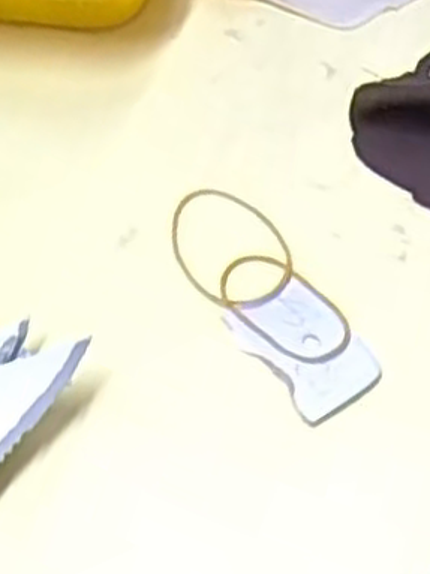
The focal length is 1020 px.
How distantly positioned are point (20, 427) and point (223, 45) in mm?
217

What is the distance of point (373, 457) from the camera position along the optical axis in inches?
13.79

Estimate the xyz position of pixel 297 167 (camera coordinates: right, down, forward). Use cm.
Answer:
(3.4, -5.0, 42.4)

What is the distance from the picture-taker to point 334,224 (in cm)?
40.7

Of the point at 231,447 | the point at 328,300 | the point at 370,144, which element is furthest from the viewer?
the point at 370,144

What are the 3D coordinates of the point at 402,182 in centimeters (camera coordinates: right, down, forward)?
(7.6, -4.3, 42.2)

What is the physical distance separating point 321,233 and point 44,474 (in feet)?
0.474

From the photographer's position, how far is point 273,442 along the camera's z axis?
352 millimetres

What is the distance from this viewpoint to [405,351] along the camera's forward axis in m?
0.373

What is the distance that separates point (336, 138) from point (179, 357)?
4.90 inches

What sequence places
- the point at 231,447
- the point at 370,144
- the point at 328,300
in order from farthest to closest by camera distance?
1. the point at 370,144
2. the point at 328,300
3. the point at 231,447

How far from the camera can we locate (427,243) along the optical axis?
40.3 cm

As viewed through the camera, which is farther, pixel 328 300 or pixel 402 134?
pixel 402 134

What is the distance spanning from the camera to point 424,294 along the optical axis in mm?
390

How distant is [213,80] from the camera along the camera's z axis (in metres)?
0.452

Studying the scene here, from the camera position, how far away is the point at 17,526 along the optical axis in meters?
0.330

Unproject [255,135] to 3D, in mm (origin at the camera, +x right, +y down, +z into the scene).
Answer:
(17, -64, 433)

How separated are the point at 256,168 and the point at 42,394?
0.466 feet

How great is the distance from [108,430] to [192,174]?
11.8 cm

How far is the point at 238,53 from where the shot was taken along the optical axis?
0.462 metres

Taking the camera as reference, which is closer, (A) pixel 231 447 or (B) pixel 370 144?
(A) pixel 231 447

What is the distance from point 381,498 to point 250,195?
13.4cm

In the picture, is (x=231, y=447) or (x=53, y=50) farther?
(x=53, y=50)
